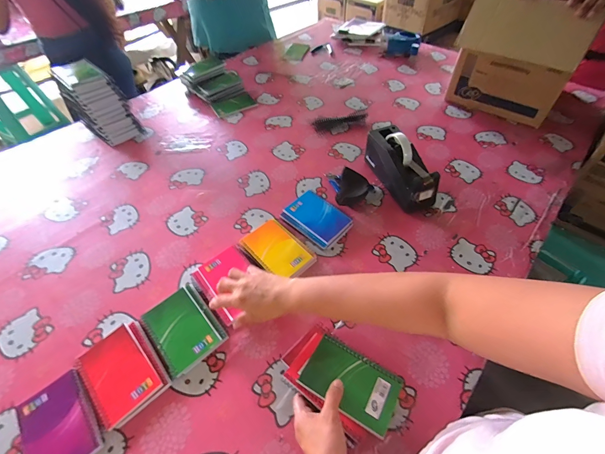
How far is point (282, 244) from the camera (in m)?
0.583
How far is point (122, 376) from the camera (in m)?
0.462
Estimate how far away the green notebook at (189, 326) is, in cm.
50.9
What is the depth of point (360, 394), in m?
0.422
